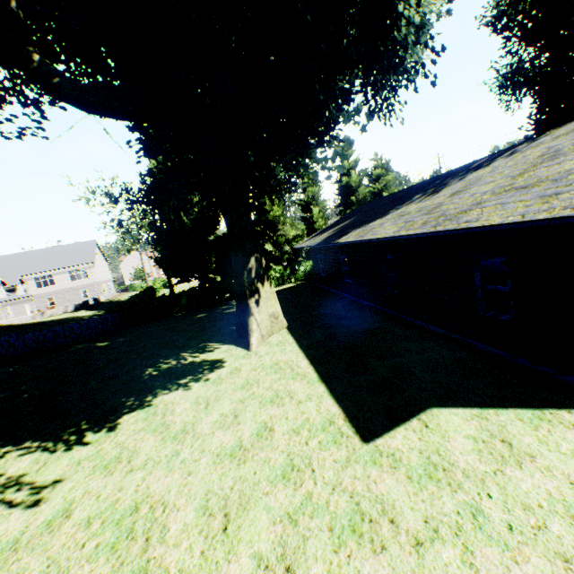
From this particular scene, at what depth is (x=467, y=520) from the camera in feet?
12.4

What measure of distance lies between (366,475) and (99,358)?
1554 cm

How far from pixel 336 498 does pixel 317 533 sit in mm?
611

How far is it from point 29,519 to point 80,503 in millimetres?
905

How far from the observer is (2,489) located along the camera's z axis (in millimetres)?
6477

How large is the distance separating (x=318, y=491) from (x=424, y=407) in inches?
117

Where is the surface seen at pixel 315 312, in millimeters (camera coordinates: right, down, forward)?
(1572, 1422, 15969)

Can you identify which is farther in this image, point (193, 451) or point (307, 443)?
point (193, 451)

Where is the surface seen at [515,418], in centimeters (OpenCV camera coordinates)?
(426, 245, 535)

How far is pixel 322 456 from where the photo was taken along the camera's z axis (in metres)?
5.41

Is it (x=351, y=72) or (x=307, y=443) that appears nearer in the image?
(x=307, y=443)

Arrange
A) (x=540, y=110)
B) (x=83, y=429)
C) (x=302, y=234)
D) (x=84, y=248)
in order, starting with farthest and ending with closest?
1. (x=84, y=248)
2. (x=302, y=234)
3. (x=540, y=110)
4. (x=83, y=429)

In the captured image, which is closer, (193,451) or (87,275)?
(193,451)

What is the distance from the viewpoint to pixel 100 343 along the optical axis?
19000 millimetres

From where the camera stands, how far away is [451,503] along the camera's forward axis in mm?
4051

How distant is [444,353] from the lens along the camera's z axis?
832 cm

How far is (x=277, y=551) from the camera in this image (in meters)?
3.92

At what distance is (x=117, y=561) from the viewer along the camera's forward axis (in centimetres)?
424

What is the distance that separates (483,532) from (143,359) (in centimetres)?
1420

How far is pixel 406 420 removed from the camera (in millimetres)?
5918

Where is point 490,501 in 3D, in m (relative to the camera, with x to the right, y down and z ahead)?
(2.81, 2.97, 3.97)

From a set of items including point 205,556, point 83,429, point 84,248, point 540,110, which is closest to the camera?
point 205,556

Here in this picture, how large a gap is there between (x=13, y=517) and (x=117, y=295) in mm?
59992
